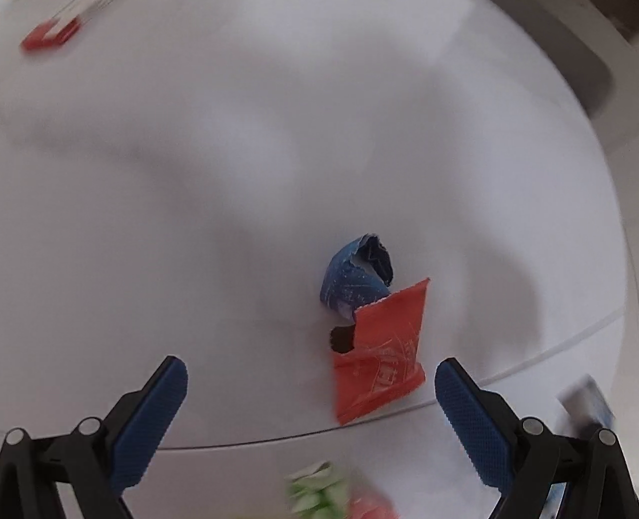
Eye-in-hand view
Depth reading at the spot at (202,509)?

around 4.3 inches

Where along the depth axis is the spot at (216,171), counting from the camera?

around 6.2 inches

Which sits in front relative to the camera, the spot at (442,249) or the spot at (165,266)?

the spot at (165,266)

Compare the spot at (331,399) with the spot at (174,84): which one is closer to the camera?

the spot at (331,399)

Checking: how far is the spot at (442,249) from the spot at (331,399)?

around 4.1 inches

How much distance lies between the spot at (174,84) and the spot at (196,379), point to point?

around 7.3 inches

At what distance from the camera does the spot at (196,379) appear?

around 5.0 inches

